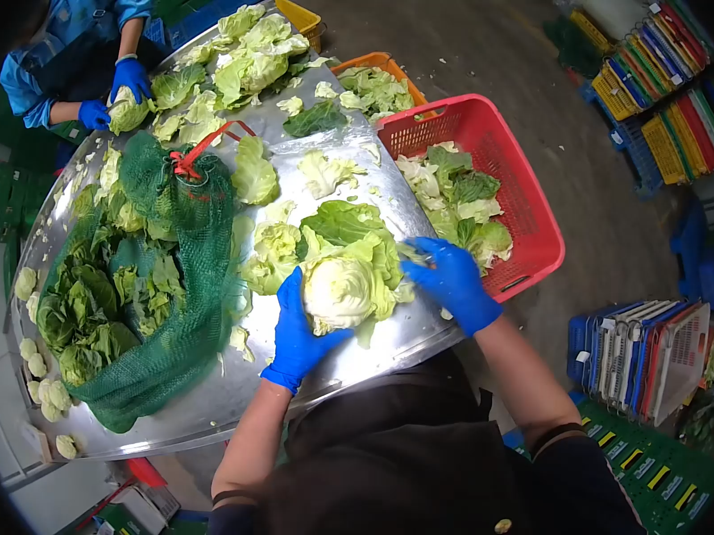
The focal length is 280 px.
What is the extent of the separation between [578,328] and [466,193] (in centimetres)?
127.2

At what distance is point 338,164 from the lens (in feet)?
1.62

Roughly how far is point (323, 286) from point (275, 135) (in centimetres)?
36.9

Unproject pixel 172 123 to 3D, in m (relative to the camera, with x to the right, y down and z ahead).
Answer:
(-0.487, -0.379, 0.529)

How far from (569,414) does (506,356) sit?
12.2cm

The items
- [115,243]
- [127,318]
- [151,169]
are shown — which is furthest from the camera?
[127,318]

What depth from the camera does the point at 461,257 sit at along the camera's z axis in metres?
0.35

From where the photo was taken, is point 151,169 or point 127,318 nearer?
point 151,169

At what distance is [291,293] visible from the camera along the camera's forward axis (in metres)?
0.39

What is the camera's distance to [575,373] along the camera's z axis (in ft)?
4.02

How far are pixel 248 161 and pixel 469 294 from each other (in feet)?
1.57

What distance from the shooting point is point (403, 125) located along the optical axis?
76.1 cm

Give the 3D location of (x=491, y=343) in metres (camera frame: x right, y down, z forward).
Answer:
(0.169, 0.096, 0.309)

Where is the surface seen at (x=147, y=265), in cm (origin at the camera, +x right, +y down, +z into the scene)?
(-49.5, -0.6, 51.1)

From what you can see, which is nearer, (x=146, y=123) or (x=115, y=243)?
(x=115, y=243)

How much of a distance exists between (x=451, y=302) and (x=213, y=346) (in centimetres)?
44.2

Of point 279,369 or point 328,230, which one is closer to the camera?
point 279,369

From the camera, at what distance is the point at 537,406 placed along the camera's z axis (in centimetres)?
24.4

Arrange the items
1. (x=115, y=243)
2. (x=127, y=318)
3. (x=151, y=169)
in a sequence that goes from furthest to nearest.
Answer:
1. (x=127, y=318)
2. (x=115, y=243)
3. (x=151, y=169)

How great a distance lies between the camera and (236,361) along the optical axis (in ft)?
1.64

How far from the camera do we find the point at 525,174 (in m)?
0.72

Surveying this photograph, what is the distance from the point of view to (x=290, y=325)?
38.1 cm

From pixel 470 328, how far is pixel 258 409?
12.14 inches
